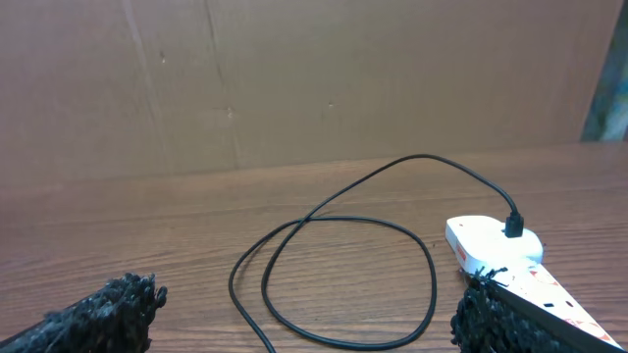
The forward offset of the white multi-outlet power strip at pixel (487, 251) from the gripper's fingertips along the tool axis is 164 mm.
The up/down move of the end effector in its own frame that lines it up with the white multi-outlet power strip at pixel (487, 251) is 113 mm down.
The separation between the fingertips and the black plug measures 272 mm.
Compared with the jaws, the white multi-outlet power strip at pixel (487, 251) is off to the right.
